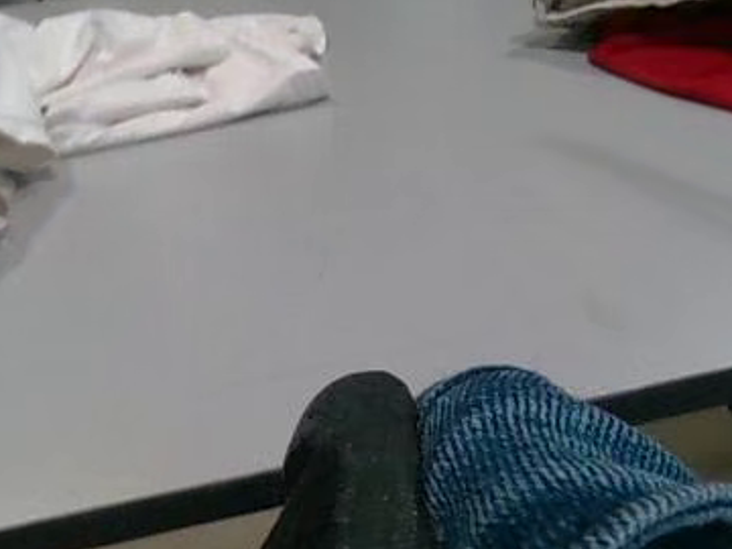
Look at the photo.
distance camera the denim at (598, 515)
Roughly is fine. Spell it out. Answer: Six centimetres.
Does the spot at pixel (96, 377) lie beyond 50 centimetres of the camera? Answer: No.
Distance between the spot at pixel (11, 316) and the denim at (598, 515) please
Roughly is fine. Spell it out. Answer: Thirty centimetres.
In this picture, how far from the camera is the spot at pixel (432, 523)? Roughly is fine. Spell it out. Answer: Seven centimetres.
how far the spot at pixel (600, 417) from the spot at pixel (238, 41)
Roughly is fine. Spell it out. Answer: Fifty-three centimetres.
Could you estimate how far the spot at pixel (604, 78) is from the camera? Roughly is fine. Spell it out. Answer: Fifty centimetres.
